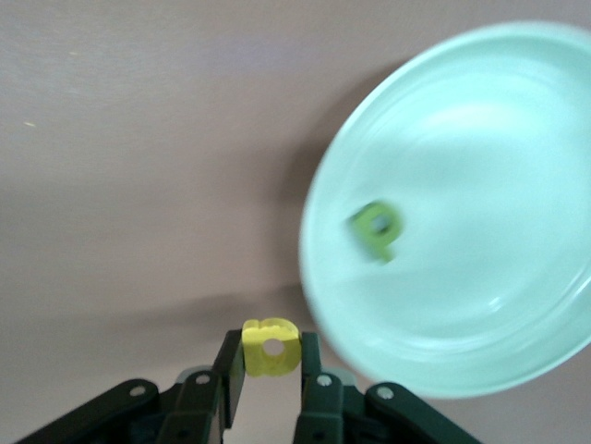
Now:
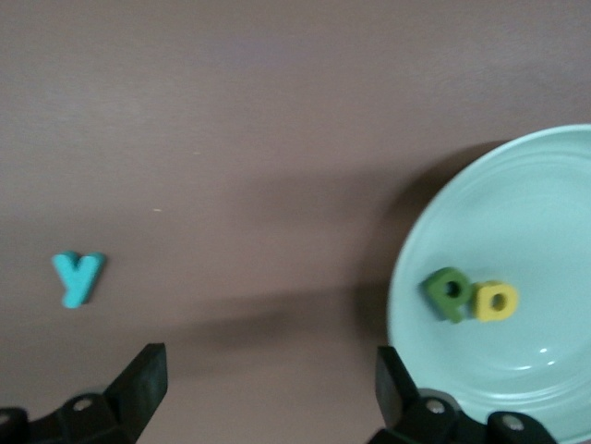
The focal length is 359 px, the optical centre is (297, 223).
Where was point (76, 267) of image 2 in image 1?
out of view
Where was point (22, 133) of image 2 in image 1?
out of view
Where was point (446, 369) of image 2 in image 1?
[375, 314]
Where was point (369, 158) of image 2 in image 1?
[287, 69]
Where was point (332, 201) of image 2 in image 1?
[244, 119]
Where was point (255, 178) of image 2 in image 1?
[150, 89]
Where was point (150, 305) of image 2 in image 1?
[33, 240]
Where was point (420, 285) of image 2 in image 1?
[346, 220]
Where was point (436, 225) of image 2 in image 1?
[363, 150]
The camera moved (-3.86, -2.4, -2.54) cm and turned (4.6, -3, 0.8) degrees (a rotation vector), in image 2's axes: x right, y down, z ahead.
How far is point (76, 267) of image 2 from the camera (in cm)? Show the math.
In image 1: out of view, so can't triangulate
Depth: about 20.4 cm
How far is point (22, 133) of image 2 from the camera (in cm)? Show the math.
In image 1: out of view, so can't triangulate
Depth: about 19.2 cm
